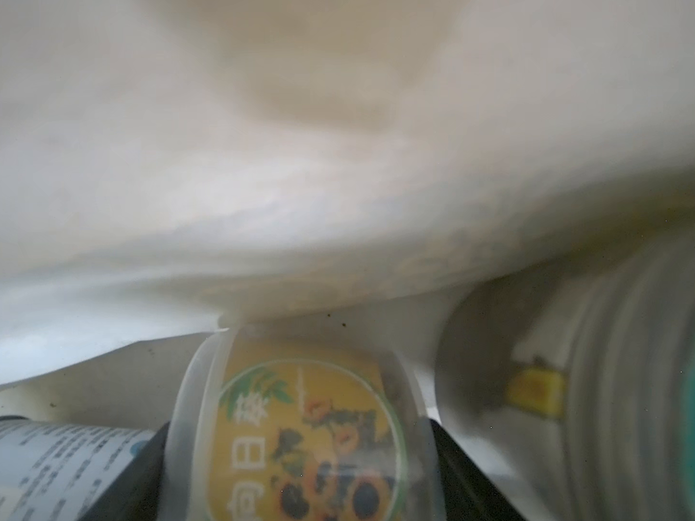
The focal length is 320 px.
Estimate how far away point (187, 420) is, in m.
0.076
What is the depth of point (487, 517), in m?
0.060
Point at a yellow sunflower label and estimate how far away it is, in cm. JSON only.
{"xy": [308, 456], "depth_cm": 6.9}
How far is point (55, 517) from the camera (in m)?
0.078
